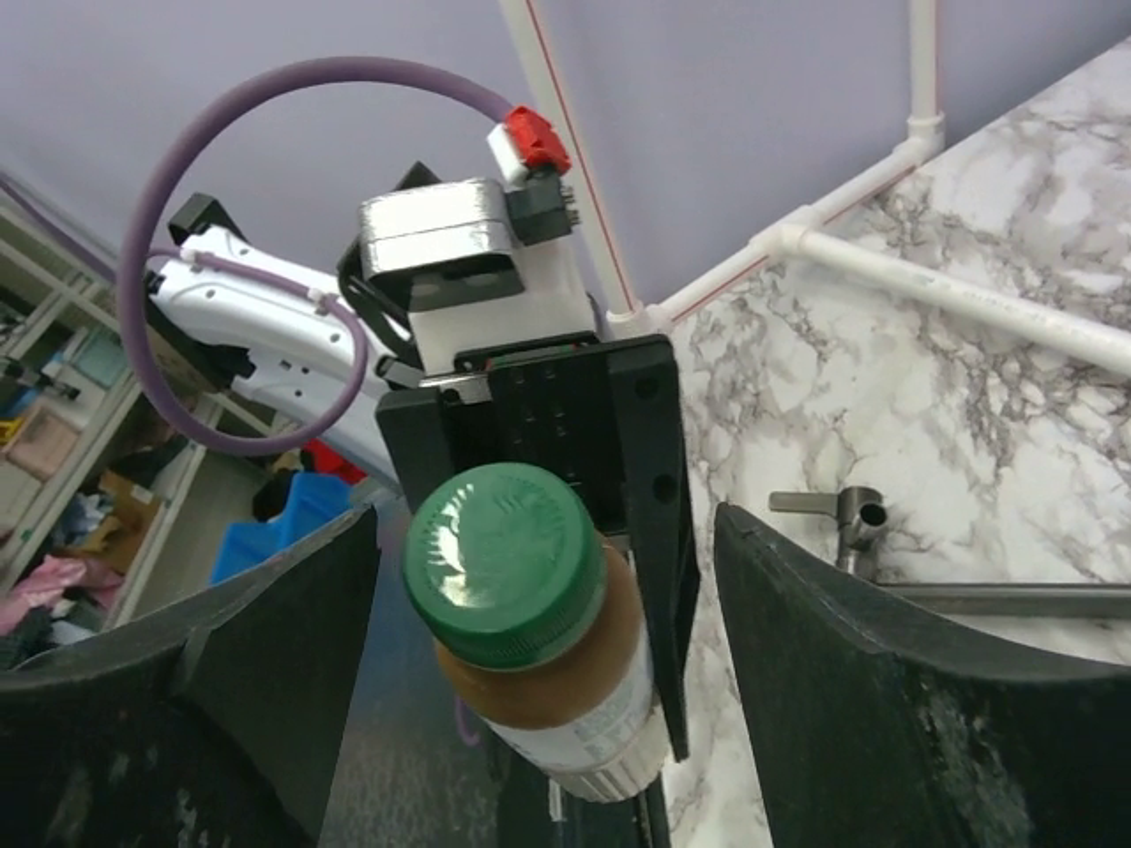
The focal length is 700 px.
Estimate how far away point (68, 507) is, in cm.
206.2
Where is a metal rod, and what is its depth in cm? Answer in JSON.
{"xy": [951, 599], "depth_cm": 41.2}
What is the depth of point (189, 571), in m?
2.462
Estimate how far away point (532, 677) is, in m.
0.146
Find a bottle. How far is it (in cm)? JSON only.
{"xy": [527, 599], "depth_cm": 12.9}
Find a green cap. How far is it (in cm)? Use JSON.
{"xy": [504, 560], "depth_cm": 13.4}
